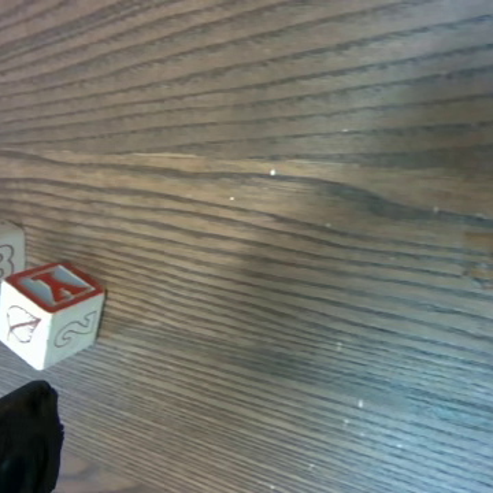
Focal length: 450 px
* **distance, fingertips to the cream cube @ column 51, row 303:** 5.0 in.
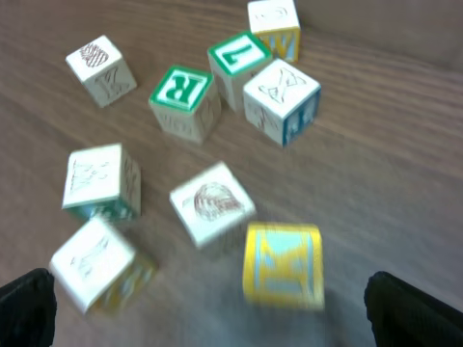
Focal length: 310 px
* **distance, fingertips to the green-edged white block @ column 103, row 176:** 3.4 in.
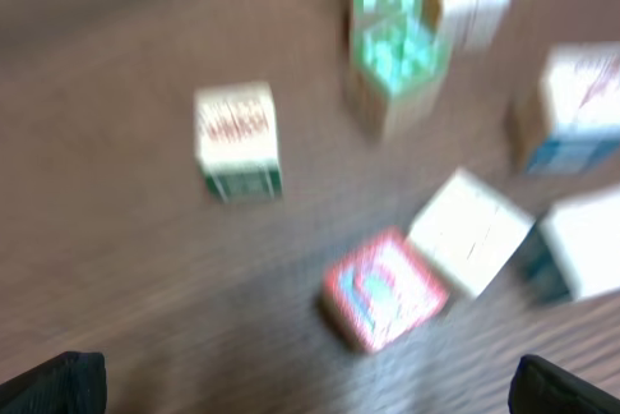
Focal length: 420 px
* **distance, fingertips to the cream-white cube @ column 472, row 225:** 3.2 in.
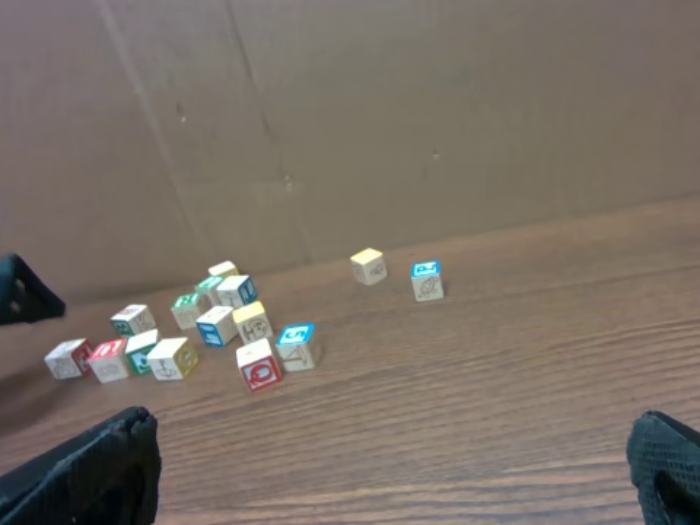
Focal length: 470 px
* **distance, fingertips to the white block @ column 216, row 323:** 17.2 in.
